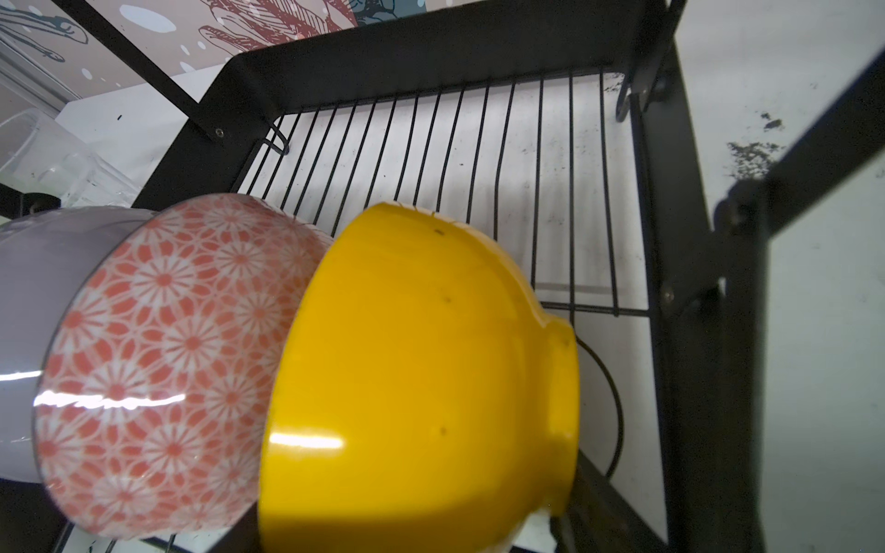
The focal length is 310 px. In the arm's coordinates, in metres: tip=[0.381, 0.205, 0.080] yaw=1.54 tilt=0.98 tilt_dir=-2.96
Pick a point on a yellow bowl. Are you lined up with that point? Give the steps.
Yellow bowl: at (370, 425)
Spot straight below the gripper: (437, 449)
Offset right in the picture ≈ 0.000 m
Offset up in the picture ≈ 0.004 m
Picture right, in the arm's axes = (cos(yaw), sin(yaw)) = (cos(1.54), sin(1.54)) = (0.031, 1.000)
Picture up, in the arm's axes = (-sin(yaw), cos(yaw)) = (-1.000, 0.031)
Move = offset right * picture right + offset up * picture up = 0.000 * (0.031, 1.000) + 0.004 * (-1.000, 0.031) = (-0.004, 0.000) m
Target = tip + move = (0.381, 0.205) + (-0.004, 0.000) = (0.377, 0.205) m
Distance to move = sqrt((-0.004)^2 + 0.000^2) = 0.004 m
Lined up (within 0.02 m)? 0.004 < 0.02, so yes
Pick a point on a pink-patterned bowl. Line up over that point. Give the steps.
Pink-patterned bowl: at (152, 400)
Spot straight below the gripper: (437, 449)
Offset right in the picture ≈ -0.057 m
Offset up in the picture ≈ 0.010 m
Picture right, in the arm's axes = (cos(yaw), sin(yaw)) = (cos(1.54), sin(1.54)) = (0.031, 1.000)
Picture up, in the arm's axes = (-sin(yaw), cos(yaw)) = (-1.000, 0.031)
Move = offset right * picture right + offset up * picture up = -0.057 * (0.031, 1.000) + 0.010 * (-1.000, 0.031) = (-0.012, -0.057) m
Target = tip + move = (0.381, 0.205) + (-0.012, -0.057) = (0.369, 0.148) m
Distance to move = sqrt((-0.012)^2 + (-0.057)^2) = 0.058 m
Already lined up (within 0.02 m)? 0.058 >= 0.02, so no
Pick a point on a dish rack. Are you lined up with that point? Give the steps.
Dish rack: at (456, 110)
Spot straight below the gripper: (437, 449)
Offset right in the picture ≈ 0.000 m
Offset up in the picture ≈ 0.207 m
Picture right, in the arm's axes = (cos(yaw), sin(yaw)) = (cos(1.54), sin(1.54)) = (0.031, 1.000)
Picture up, in the arm's axes = (-sin(yaw), cos(yaw)) = (-1.000, 0.031)
Move = offset right * picture right + offset up * picture up = 0.000 * (0.031, 1.000) + 0.207 * (-1.000, 0.031) = (-0.207, 0.006) m
Target = tip + move = (0.381, 0.205) + (-0.207, 0.006) = (0.174, 0.211) m
Distance to move = sqrt((-0.207)^2 + 0.006^2) = 0.207 m
Lined up (within 0.02 m)? 0.207 >= 0.02, so no
